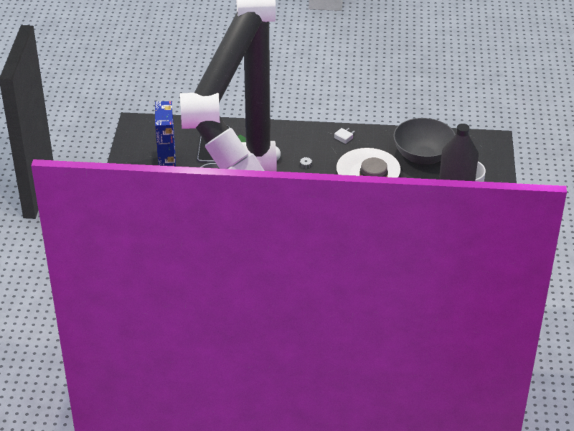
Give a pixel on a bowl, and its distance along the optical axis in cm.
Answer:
(422,139), 352.9 cm

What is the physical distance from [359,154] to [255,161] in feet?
2.081

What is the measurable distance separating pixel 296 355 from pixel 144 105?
2393 millimetres

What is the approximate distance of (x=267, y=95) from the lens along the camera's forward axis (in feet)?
10.087

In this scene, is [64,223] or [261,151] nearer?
[64,223]

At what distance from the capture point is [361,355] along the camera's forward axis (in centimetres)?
301.8

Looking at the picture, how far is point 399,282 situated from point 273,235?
30.0 centimetres

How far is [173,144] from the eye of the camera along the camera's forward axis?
3.336 meters

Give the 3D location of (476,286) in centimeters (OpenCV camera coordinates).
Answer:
(41.2, 15.4, 284.5)

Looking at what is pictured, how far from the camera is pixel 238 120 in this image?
3610mm

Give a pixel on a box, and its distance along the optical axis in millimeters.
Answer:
(165, 133), 3312 millimeters

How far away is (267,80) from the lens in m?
3.048

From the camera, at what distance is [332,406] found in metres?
3.145

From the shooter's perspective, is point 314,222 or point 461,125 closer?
point 314,222

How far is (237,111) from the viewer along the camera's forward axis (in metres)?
5.194

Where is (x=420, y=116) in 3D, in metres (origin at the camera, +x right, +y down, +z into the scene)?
(0.530, -0.394, 5.177)

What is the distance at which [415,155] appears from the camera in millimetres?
3402

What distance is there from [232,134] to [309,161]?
23.71 inches

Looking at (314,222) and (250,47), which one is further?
(250,47)
